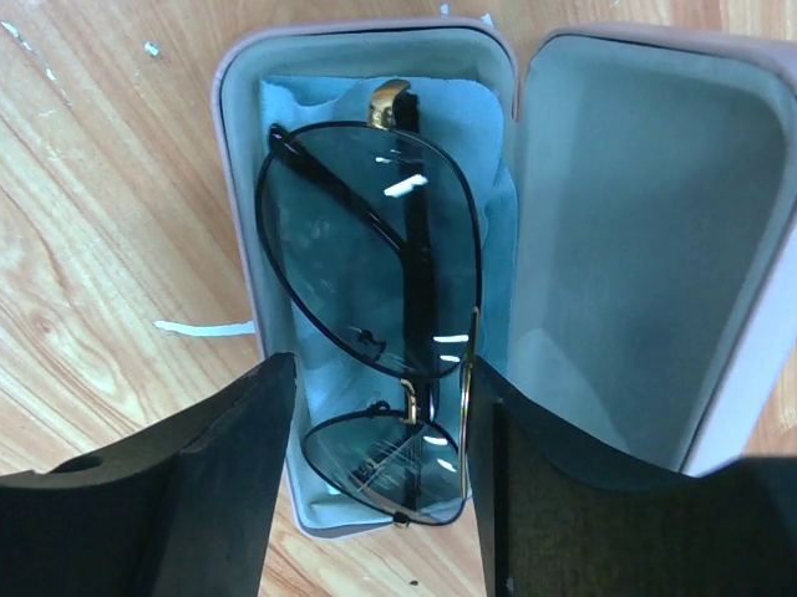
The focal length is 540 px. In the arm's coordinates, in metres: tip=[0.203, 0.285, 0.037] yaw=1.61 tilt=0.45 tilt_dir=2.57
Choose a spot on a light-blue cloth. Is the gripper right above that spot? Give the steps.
Light-blue cloth: pixel (303, 100)
Going straight down, the gripper lands at: (374, 365)
Gap right in the image ~ -0.014 m
Gap up in the image ~ 0.071 m
Image right, in the arm's axes = (cos(yaw), sin(yaw)) = (cos(1.61), sin(1.61)) = (-0.039, 0.999)
Image up, in the arm's axes = (-sin(yaw), cos(yaw)) = (-0.999, -0.039)
Move = gap right * image right + gap up * image up = -0.014 * (-0.039, 0.999) + 0.071 * (-0.999, -0.039) = (-0.070, -0.017) m
New position = tip + move = (0.203, 0.285) + (-0.070, -0.017) = (0.133, 0.268) m
Distance to move = sqrt((-0.070)**2 + (-0.017)**2) = 0.072 m
Lined up (within 0.02 m)? 0.072 >= 0.02, so no
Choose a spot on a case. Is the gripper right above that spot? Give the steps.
Case: pixel (693, 139)
Going straight down, the gripper lands at: (374, 365)
Gap right in the image ~ 0.040 m
Gap up in the image ~ 0.070 m
Image right, in the arm's axes = (cos(yaw), sin(yaw)) = (cos(1.61), sin(1.61)) = (-0.039, 0.999)
Image up, in the arm's axes = (-sin(yaw), cos(yaw)) = (-0.999, -0.039)
Move = gap right * image right + gap up * image up = 0.040 * (-0.039, 0.999) + 0.070 * (-0.999, -0.039) = (-0.071, 0.037) m
New position = tip + move = (0.203, 0.285) + (-0.071, 0.037) = (0.132, 0.322) m
Distance to move = sqrt((-0.071)**2 + 0.037**2) = 0.080 m
Lined up (within 0.02 m)? 0.080 >= 0.02, so no
